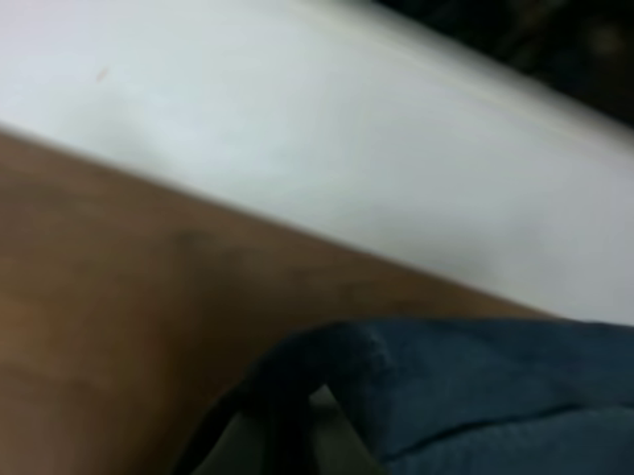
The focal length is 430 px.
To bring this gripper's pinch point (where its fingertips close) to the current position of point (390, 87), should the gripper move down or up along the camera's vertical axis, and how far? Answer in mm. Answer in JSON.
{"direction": "up", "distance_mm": 233}

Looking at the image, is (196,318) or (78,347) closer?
(78,347)

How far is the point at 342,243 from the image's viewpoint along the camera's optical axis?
810 millimetres

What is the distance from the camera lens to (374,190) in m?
0.715

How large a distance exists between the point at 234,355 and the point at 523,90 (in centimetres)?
53.0

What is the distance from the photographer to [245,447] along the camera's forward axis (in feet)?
0.197

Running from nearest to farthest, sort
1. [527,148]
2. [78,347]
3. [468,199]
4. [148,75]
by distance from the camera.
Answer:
[78,347] < [148,75] < [527,148] < [468,199]

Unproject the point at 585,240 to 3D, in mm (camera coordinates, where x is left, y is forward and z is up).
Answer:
(-472, 782, -6)

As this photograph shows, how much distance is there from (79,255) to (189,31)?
1.107 ft

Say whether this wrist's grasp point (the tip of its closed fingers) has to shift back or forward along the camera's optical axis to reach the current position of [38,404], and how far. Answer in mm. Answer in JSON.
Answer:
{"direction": "forward", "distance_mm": 368}

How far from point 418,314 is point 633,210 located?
383mm

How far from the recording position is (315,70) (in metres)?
0.562

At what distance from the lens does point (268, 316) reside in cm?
65.6

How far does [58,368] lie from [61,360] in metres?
0.010

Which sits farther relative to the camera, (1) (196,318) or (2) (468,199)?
(2) (468,199)

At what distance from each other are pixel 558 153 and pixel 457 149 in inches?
5.65

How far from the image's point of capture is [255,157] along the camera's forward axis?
26.63 inches

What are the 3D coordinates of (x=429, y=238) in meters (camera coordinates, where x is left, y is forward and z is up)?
(-0.204, 0.797, -0.001)

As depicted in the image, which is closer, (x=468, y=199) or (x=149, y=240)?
(x=149, y=240)

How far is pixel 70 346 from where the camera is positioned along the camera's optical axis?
1.673 feet

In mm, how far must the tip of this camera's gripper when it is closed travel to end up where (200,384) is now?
507

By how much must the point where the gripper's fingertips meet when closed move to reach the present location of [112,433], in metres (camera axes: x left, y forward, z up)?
(0.229, 0.384, -0.193)

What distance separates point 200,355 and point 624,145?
0.668 m

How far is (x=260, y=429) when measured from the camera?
6.6 cm

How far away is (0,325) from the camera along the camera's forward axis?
1.606ft

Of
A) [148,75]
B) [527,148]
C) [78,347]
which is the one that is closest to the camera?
[78,347]

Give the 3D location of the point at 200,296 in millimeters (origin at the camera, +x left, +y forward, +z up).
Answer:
(174, 625, -87)
